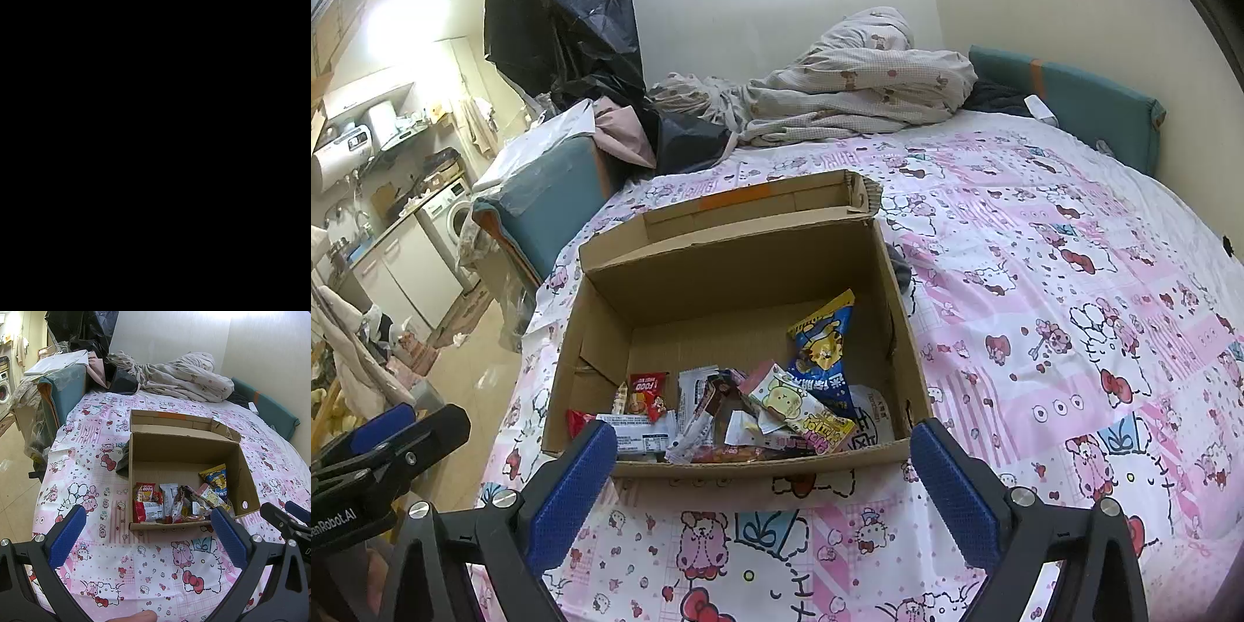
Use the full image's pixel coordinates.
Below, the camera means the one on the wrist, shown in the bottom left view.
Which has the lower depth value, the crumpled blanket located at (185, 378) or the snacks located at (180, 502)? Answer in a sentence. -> Weighing the crumpled blanket located at (185, 378) against the snacks located at (180, 502) for camera distance, the nearer is the snacks.
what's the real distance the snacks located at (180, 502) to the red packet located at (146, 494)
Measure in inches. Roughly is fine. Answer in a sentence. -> As the crow flies, the snacks located at (180, 502) to the red packet located at (146, 494) is 3 in.
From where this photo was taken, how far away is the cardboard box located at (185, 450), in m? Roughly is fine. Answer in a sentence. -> The distance between the lens and the cardboard box located at (185, 450) is 0.35 m.
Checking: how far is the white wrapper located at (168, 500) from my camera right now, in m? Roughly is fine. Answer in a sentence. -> The estimated depth of the white wrapper located at (168, 500) from the camera is 0.32 m.
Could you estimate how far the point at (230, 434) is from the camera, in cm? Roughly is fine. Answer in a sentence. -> Seen from the camera, the point at (230, 434) lies at a depth of 39 cm.
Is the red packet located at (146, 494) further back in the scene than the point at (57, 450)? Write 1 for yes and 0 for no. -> 0
